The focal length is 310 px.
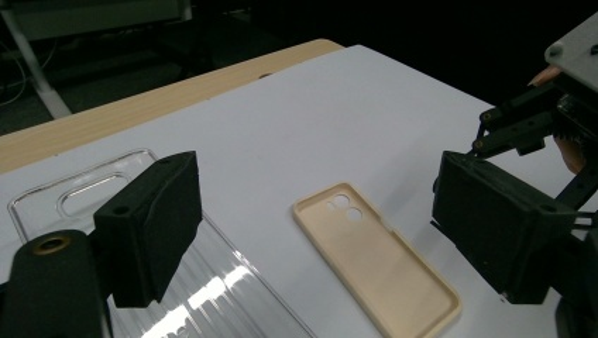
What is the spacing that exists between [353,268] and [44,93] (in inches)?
65.54

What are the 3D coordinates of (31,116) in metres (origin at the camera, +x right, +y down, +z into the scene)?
(-1.133, -0.227, 1.288)

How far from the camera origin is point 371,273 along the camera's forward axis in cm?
28.5

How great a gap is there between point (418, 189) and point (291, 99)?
233mm

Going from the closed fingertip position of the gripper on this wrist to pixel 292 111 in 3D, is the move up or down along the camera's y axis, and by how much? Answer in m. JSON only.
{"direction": "up", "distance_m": 0.087}

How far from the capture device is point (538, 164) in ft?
1.461

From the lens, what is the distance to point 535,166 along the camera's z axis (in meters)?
0.439

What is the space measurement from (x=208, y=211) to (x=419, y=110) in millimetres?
380

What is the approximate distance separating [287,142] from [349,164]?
85 mm

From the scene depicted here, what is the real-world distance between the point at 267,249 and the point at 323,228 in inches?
2.46

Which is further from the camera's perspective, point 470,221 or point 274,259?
point 274,259

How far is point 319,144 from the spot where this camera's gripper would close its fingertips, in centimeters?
30.1

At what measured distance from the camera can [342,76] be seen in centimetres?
55.5

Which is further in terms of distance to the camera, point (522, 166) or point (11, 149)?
point (522, 166)

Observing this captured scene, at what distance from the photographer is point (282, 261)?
0.283m

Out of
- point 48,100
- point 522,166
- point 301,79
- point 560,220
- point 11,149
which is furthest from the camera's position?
point 48,100

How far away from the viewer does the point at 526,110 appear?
0.705ft

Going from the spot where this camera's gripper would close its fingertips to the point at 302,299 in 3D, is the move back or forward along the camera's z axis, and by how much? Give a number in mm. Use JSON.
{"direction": "forward", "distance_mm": 148}

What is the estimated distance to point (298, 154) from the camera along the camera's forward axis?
1.283 feet

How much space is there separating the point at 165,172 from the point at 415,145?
40.8 cm

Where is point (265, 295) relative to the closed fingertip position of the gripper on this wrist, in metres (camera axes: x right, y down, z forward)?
(-0.038, 0.104, 0.146)

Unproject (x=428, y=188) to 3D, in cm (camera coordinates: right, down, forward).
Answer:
(16.0, 2.3, 37.8)

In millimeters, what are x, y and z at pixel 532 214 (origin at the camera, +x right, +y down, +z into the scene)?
(51, 10, 67)

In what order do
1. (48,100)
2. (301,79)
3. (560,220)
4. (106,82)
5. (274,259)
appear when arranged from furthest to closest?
(106,82), (48,100), (301,79), (274,259), (560,220)

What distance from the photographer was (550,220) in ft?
0.211

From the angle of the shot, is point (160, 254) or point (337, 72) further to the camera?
point (337, 72)

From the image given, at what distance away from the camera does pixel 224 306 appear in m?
0.246
